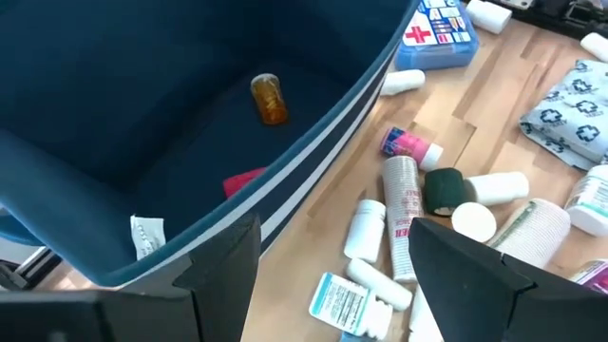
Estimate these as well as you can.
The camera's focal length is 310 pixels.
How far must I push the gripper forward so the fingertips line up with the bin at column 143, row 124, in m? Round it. Around 0.30 m to go.
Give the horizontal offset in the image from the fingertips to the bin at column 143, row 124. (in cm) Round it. 23 cm left to line up with the bin at column 143, row 124.
